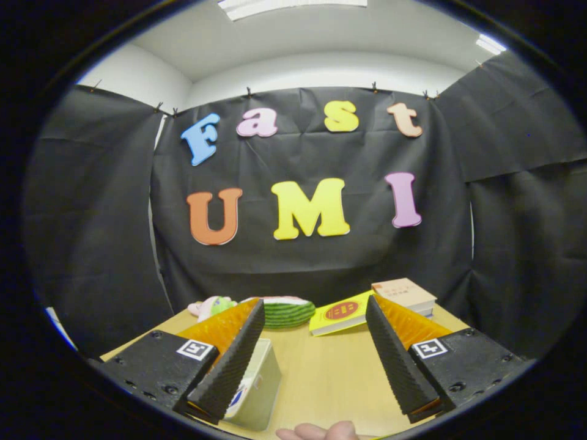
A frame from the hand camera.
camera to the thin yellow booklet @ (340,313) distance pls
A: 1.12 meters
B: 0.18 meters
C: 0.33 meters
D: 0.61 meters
D: 0.61 meters

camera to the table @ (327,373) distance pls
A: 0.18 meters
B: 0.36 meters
B: 0.36 meters

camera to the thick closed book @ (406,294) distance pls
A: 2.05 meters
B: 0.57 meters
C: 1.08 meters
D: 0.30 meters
B: 0.57 meters

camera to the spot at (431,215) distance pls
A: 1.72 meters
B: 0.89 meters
B: 0.89 meters

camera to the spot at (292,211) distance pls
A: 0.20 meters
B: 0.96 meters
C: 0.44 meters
B: 0.96 meters

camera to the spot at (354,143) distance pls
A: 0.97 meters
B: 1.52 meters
A: 0.97 meters

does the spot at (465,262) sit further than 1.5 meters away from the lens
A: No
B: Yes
A: No

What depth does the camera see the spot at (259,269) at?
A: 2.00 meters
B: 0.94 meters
B: 0.94 meters

